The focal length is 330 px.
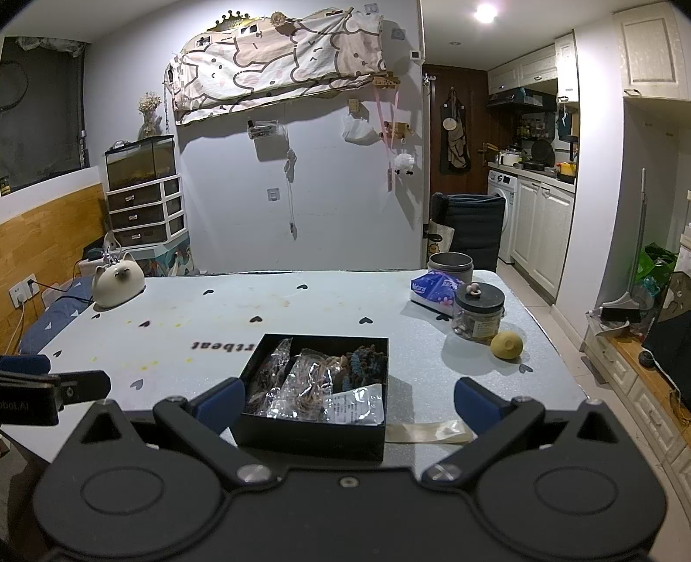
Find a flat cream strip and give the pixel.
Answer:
(426, 432)

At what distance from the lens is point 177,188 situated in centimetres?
135.8

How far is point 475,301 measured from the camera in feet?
1.806

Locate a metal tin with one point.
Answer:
(451, 265)

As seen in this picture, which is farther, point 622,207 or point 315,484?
point 622,207

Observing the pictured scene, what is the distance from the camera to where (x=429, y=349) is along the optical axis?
1.812 ft

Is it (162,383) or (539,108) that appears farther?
(539,108)

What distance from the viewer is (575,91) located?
1362mm

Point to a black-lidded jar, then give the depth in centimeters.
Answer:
(478, 311), 53.9 centimeters

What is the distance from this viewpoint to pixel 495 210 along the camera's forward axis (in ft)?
4.646

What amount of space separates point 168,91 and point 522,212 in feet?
8.612

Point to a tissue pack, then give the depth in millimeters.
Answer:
(434, 288), 659 millimeters

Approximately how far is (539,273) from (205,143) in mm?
2357

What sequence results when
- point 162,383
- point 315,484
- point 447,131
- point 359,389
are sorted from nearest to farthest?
1. point 315,484
2. point 359,389
3. point 162,383
4. point 447,131

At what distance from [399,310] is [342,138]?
0.906 metres

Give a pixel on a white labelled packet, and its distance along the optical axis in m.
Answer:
(358,405), 0.367 m

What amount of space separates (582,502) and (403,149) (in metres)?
1.386

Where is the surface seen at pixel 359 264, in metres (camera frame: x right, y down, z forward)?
(0.065, -0.076, 1.504)

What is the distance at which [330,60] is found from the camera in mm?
1110

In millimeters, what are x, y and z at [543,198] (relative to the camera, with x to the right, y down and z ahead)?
(1449, -628, 2012)

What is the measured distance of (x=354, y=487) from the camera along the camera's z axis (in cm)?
5.5

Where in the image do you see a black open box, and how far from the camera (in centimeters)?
(310, 440), 34.2 centimeters

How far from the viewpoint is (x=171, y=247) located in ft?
4.369
